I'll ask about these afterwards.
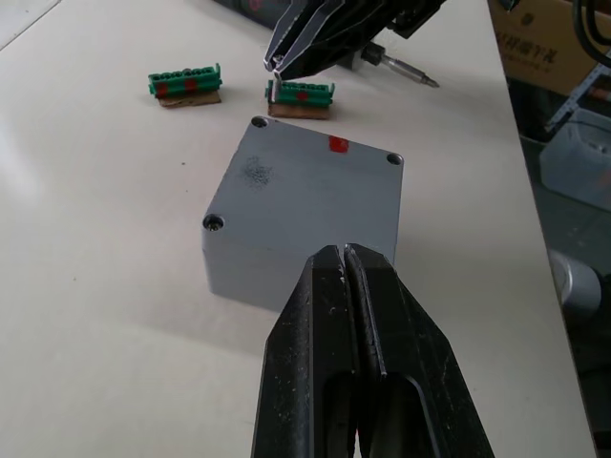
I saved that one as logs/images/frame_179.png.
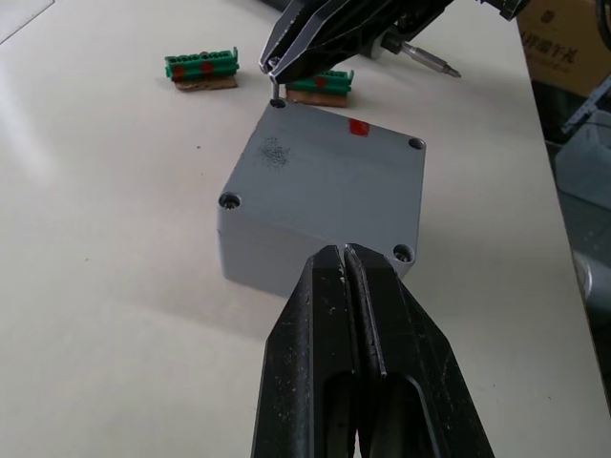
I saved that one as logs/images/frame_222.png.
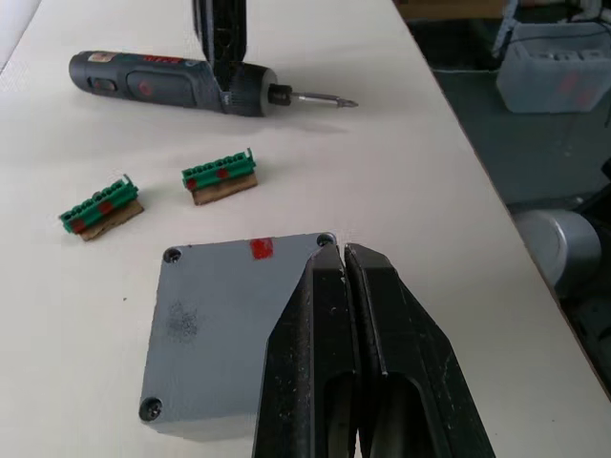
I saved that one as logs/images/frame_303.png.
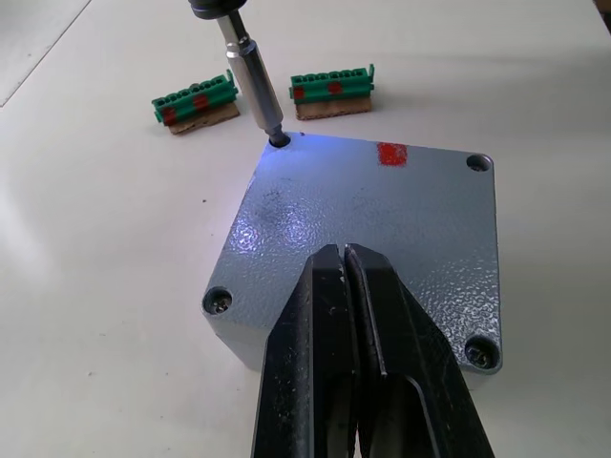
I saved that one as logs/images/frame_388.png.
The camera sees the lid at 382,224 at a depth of 115 millimetres.
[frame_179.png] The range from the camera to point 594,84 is 1244 millimetres.
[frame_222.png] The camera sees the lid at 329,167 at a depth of 160 millimetres.
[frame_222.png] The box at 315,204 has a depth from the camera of 147 millimetres.
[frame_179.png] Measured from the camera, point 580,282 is 343 millimetres away.
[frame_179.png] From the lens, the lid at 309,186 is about 170 millimetres away.
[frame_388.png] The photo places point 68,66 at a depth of 268 millimetres.
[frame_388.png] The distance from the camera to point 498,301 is 99 millimetres.
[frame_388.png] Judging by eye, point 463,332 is 95 millimetres from the camera.
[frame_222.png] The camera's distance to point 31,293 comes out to 167 millimetres.
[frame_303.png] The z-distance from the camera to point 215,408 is 133 millimetres.
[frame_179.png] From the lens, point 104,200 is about 211 millimetres away.
